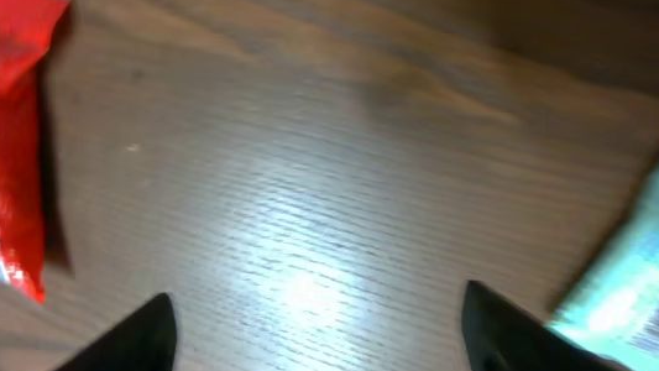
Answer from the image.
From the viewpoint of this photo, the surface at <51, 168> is 202 millimeters away.
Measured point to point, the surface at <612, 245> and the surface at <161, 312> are 165 millimeters apart.
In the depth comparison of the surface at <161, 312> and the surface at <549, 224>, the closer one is the surface at <161, 312>.
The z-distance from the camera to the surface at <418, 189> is 170 millimeters.
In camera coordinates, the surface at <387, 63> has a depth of 158 millimeters.
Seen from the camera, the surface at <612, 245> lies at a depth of 161 millimeters.
